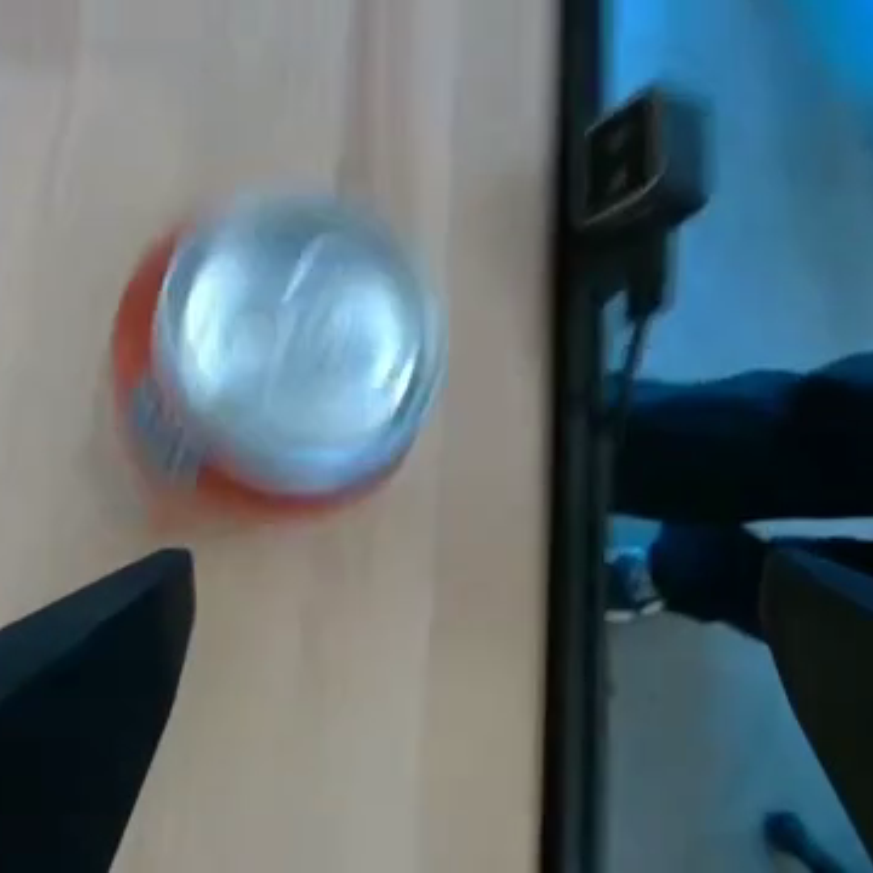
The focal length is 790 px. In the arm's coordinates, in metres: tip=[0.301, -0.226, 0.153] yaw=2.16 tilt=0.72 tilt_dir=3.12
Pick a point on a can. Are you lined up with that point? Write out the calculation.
Can: pixel (280, 340)
Spot straight below the gripper: (206, 604)
Error right in the picture ≈ -0.017 m (measured in the arm's xy plane; from this camera angle, the point appears right of the landing spot)
Error up in the picture ≈ 0.045 m
Picture right, in the arm's axes = (cos(yaw), sin(yaw)) = (cos(2.16), sin(2.16)) = (-0.556, 0.831)
Picture up, in the arm's axes = (-sin(yaw), cos(yaw)) = (-0.831, -0.556)
Move = error right · picture right + error up · picture up = -0.017 · (-0.556, 0.831) + 0.045 · (-0.831, -0.556) = (-0.028, -0.039) m
Target = tip + move = (0.301, -0.226) + (-0.028, -0.039) = (0.273, -0.265) m
Distance to move = √((-0.028)² + (-0.039)²) = 0.048 m
Lined up (within 0.02 m)? 0.048 ≥ 0.02, so no
